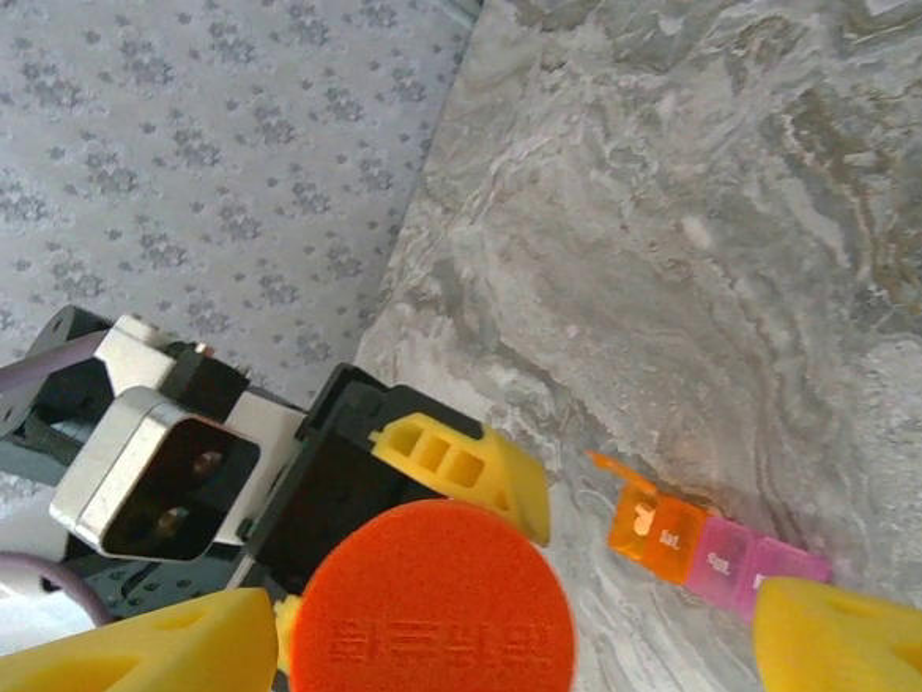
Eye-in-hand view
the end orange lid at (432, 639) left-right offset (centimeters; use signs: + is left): 1.4
